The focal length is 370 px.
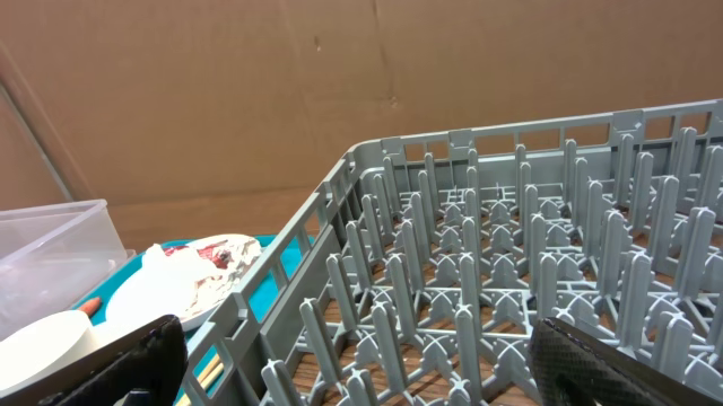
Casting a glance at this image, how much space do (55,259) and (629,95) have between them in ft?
2.553

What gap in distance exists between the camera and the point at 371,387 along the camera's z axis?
24.8 cm

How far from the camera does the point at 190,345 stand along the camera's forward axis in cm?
22.6

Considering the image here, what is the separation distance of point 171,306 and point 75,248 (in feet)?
0.653

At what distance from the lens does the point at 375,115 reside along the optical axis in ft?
1.951

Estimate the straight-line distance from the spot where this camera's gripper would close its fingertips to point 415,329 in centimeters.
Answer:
22.3

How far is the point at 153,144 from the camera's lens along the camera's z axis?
757 millimetres

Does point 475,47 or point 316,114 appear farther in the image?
point 316,114

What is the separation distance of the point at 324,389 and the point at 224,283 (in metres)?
0.179

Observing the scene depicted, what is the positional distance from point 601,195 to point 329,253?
0.263 m

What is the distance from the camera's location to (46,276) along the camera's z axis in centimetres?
45.2

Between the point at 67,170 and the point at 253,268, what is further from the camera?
the point at 67,170

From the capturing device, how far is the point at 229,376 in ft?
0.808

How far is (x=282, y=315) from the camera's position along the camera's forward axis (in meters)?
0.307

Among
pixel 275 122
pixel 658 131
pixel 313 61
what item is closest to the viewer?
pixel 658 131

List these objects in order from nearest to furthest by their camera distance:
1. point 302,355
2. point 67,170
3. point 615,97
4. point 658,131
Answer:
point 302,355
point 658,131
point 615,97
point 67,170

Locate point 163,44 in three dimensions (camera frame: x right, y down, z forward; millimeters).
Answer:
(-345, -278, 644)

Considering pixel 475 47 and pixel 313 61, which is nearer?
pixel 475 47

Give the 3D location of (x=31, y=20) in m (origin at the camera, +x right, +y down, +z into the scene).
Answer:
(-0.633, -0.350, 0.705)

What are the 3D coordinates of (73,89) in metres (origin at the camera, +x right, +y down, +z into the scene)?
(-0.588, -0.232, 0.751)

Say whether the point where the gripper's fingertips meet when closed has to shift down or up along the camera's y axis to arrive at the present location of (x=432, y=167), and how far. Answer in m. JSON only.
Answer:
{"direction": "up", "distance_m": 0.079}

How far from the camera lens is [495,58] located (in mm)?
510

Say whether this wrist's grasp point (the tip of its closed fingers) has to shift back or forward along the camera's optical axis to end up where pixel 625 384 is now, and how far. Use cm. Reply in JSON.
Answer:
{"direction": "back", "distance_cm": 3.1}

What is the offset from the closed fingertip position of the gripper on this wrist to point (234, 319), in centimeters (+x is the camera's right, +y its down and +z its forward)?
(-8.8, 5.0, 16.6)

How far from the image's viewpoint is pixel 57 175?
895mm

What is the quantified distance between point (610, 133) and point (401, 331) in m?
0.336

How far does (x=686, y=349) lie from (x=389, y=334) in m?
0.171
